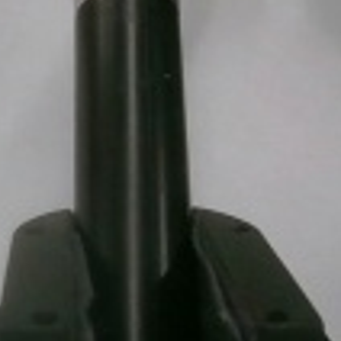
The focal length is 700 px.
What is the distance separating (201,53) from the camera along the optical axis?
0.773 ft

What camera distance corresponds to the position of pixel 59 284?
81mm

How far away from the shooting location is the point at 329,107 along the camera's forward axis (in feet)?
0.78

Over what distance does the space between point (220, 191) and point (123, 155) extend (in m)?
0.12

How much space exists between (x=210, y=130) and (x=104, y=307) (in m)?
0.13

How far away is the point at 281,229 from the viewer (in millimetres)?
201

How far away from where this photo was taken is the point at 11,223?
0.17 metres

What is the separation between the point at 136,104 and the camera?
8.9cm

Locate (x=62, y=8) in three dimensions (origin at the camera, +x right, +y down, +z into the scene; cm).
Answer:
(-3.6, -5.3, 22.9)

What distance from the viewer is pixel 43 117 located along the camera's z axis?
0.20 metres

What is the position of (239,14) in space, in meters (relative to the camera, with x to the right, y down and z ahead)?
(0.023, -0.054, 0.255)

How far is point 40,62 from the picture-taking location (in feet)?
0.69

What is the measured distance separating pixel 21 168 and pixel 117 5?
0.320ft

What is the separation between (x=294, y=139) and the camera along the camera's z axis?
0.22 metres

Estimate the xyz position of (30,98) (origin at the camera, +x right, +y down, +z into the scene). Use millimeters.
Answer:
(-41, -21, 202)
